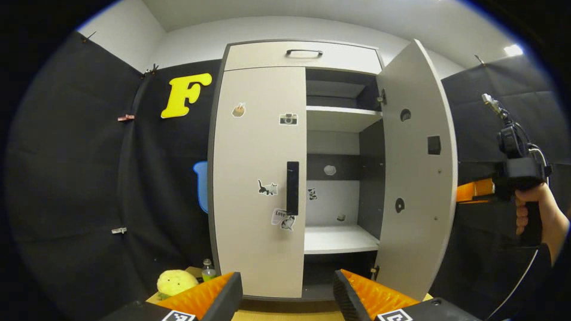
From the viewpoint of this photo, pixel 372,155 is 64.0 centimeters away.
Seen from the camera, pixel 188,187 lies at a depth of 88.8 centimeters.
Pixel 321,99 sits 81.6 centimeters from the camera.
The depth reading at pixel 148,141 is 88.2 centimeters.
